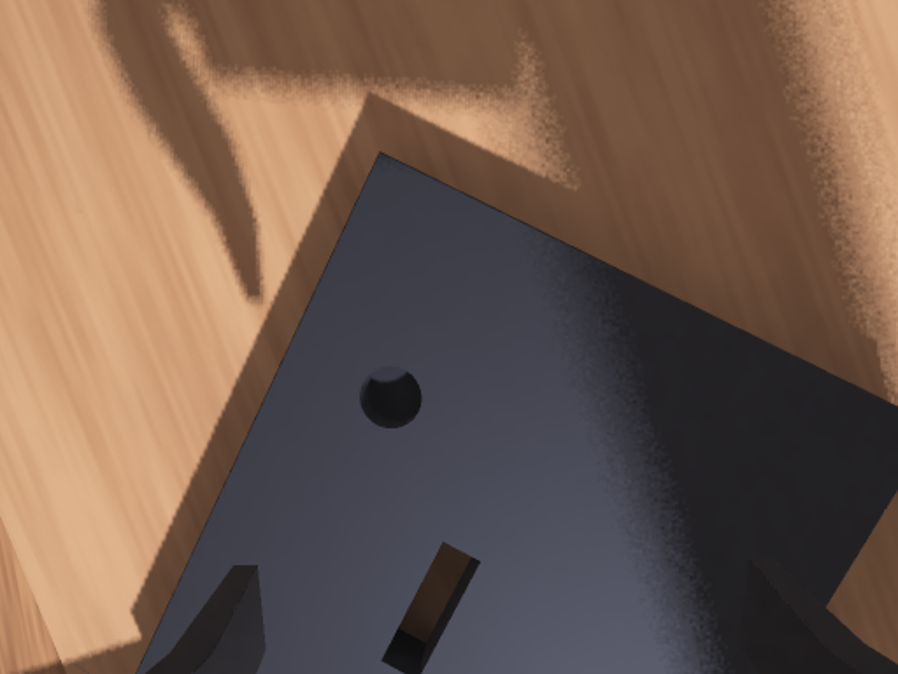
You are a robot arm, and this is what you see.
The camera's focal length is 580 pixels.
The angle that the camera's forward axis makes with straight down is 7 degrees.
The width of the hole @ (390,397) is 0.016 meters.
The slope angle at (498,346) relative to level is 0 degrees.
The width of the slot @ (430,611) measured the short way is 0.011 meters.
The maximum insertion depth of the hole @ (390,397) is 0.009 meters.
